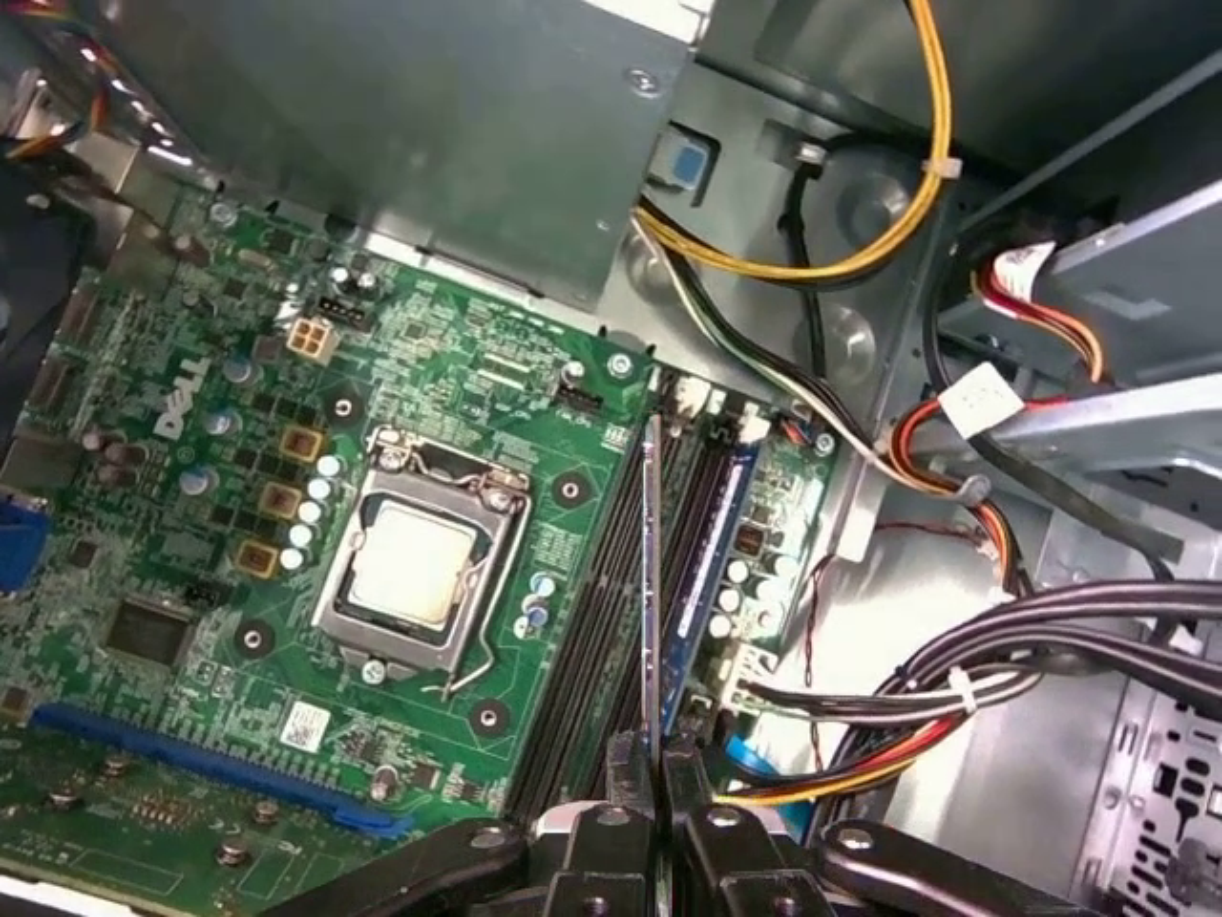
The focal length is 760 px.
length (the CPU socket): 7.1 centimeters
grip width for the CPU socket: 5.0 centimeters
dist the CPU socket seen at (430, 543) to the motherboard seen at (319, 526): 3.4 centimeters
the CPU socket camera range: 23.1 centimeters
